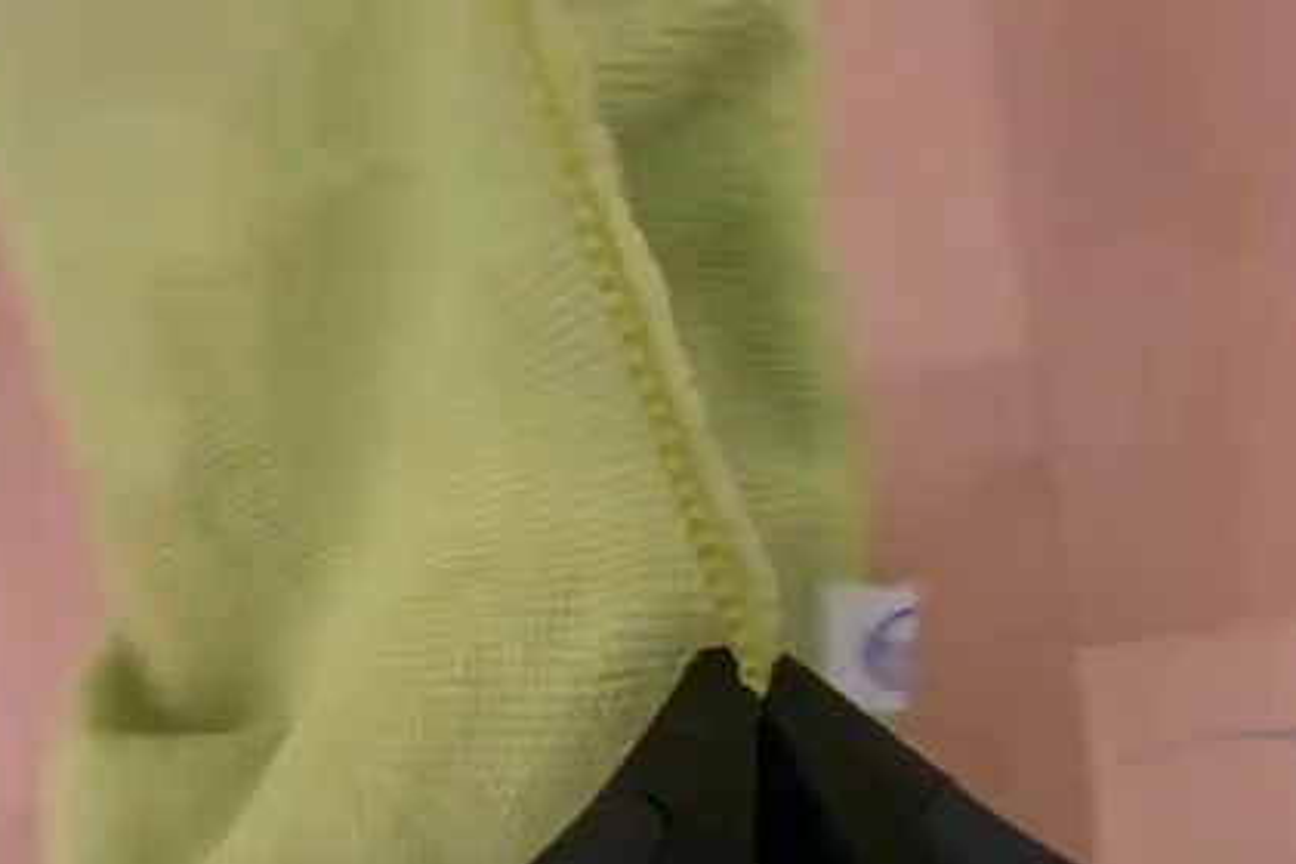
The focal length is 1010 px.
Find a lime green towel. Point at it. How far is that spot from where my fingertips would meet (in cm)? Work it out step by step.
Where the fingertips would meet: at (739, 732), depth ≈ 10.9 cm
Lime green towel: at (344, 229), depth ≈ 15.6 cm
Forward = object depth - fingertip depth = 15.6 - 10.9 = 4.7 cm
Right of the fingertips ≈ -5.7 cm
Down from the fingertips ≈ -7.0 cm
Distance = √(forward² + right² + down²) = √(4.7² + (-5.7)² + (-7.0)²) = 10.2 cm
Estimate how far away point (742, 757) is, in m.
0.085
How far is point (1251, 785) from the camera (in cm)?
15.7
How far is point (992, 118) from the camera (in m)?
0.159
